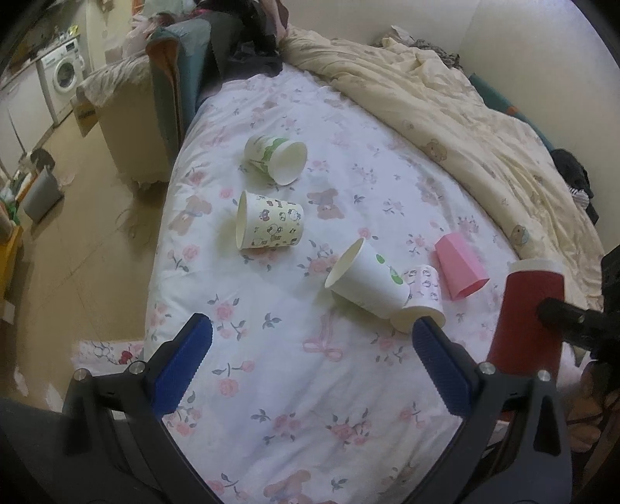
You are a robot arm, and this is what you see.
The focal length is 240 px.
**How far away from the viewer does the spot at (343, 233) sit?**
33.4 cm, roughly.

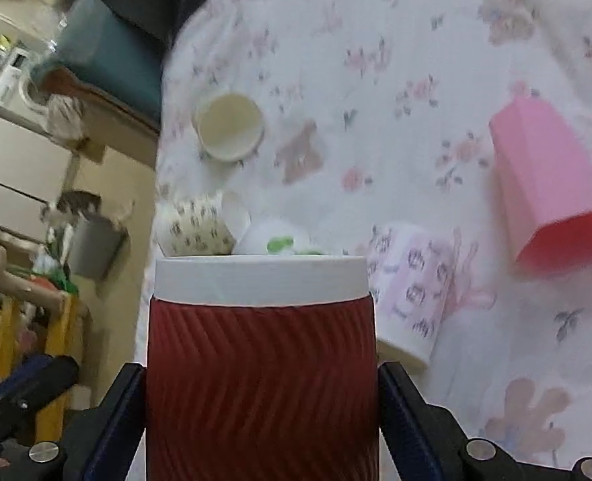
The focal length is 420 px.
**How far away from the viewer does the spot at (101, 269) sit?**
157.4 cm, roughly.

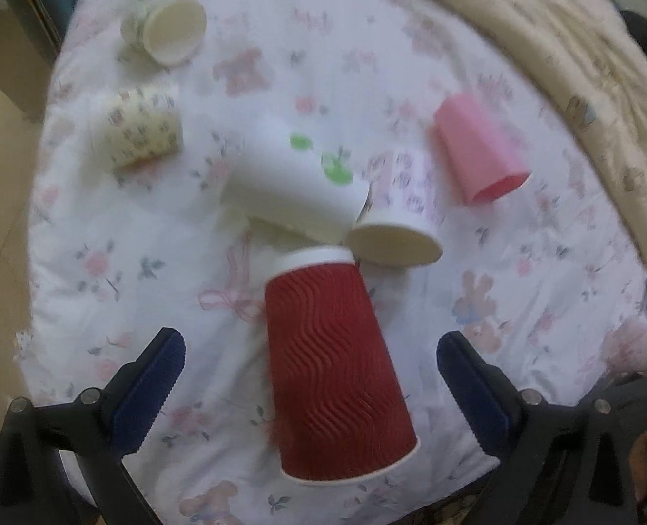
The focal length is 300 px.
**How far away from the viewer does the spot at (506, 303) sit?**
24.2 cm, roughly.

